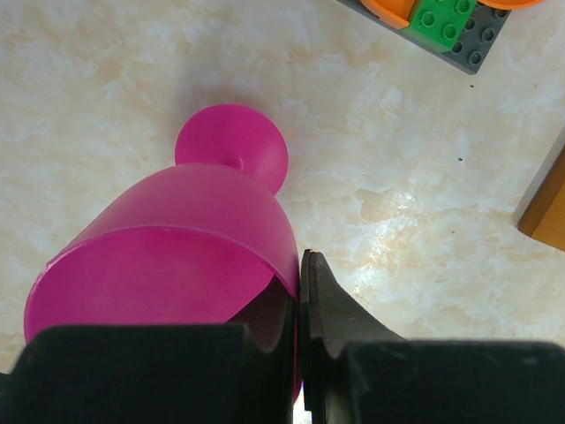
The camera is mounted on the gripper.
Prompt: Along the viewing direction, how far away is point (433, 82)?
Response: ~26.5 cm

Prompt: Along the viewing direction, how far away is point (162, 148)?
Response: ~27.5 cm

Prompt: Along the viewing direction, how far away is the bowl wall near (180, 247)?
Response: ~15.9 cm

Prompt: Along the viewing direction, how far away is point (531, 119)?
Response: ~27.6 cm

